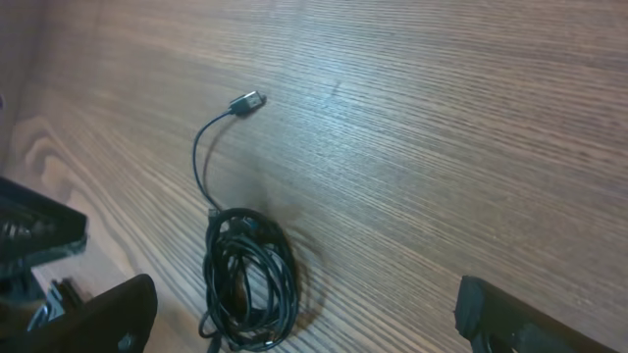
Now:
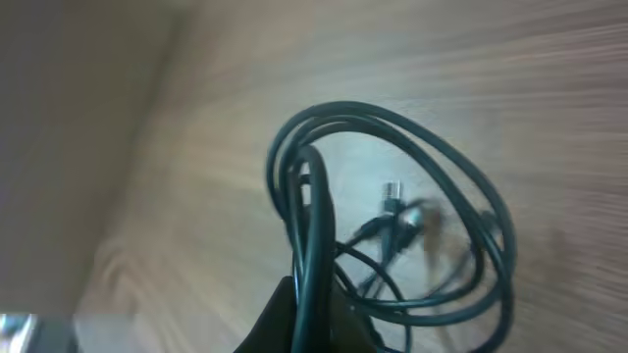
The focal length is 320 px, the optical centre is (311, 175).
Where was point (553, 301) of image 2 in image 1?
[486, 154]
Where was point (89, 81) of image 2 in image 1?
out of view
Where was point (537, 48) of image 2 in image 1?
out of view
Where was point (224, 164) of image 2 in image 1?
[165, 31]
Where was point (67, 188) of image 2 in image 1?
out of view
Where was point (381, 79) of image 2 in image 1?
out of view
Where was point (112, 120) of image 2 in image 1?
out of view
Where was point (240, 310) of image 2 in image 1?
[187, 182]
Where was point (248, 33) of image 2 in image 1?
out of view
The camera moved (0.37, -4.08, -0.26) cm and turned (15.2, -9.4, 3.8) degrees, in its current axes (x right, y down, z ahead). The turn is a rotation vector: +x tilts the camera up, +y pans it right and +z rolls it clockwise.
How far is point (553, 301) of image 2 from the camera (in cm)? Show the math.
In image 1: (486, 154)
Lens distortion: small
Without the rotation = (486, 154) rotated by (-15.2, 9.4, -3.8) degrees = (566, 227)
Disparity in y = 227 − 301 = -74 px
Pixels from centre = 227 − 175 = 52 px
Depth = (focal length × move down − pixels from centre × move ahead) ÷ disparity = (320 × (-4.08) − 52 × (-0.26)) ÷ (-74) = (-1305.6 − (-13.52)) ÷ (-74) = -1292.08 ÷ (-74) = 17.5 cm
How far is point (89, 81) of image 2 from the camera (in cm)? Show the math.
In image 1: out of view, so can't triangulate
Estimated depth ≈ 70.0 cm
